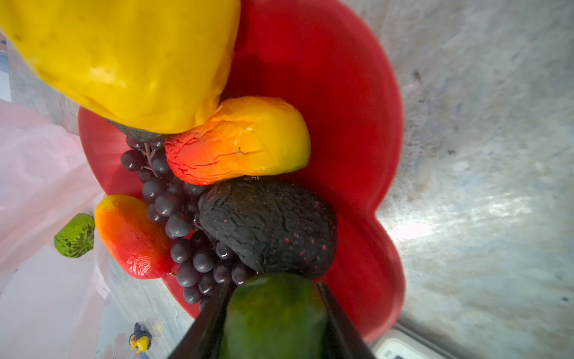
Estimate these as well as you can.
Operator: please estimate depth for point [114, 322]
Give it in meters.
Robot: About 0.634m
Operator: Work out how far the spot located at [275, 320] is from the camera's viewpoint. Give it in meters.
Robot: About 0.062m
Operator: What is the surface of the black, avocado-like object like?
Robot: It is dark and wrinkled, with small reddish-brown specks.
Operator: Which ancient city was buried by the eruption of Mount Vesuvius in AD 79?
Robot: Pompeii
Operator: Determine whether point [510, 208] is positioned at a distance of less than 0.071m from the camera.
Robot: No
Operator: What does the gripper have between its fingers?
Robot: It has a smooth, rounded green object between its dark fingers.
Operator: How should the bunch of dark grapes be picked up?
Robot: Gently, by the stem
